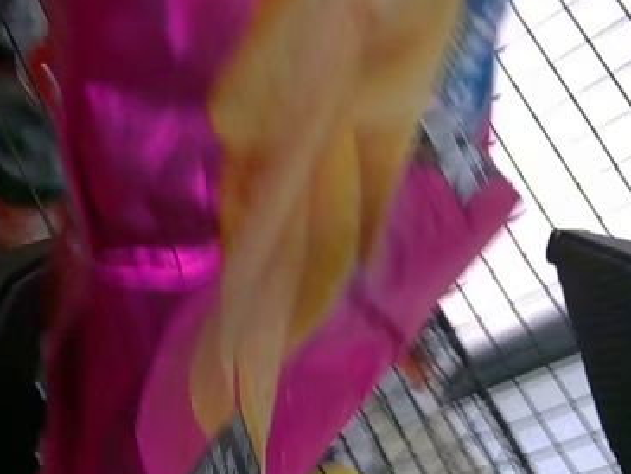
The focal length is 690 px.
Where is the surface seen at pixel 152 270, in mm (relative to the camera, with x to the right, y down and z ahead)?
(-15, 3, 64)

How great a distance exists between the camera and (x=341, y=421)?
130mm

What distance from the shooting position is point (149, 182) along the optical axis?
6.2 centimetres

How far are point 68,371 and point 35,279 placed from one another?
0.014 metres

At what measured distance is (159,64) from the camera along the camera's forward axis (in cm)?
6.1

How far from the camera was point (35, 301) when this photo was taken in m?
0.076

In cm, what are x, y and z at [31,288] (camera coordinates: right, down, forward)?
(-3.3, 0.6, 7.6)

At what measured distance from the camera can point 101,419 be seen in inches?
2.70

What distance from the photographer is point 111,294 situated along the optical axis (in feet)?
0.214

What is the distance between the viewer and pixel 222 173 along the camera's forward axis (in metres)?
0.067

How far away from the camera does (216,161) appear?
0.066 m

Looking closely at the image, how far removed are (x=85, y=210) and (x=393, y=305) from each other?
0.089 meters

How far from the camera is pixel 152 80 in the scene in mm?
61

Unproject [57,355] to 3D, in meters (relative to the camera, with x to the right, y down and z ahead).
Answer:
(-0.027, 0.012, 0.069)
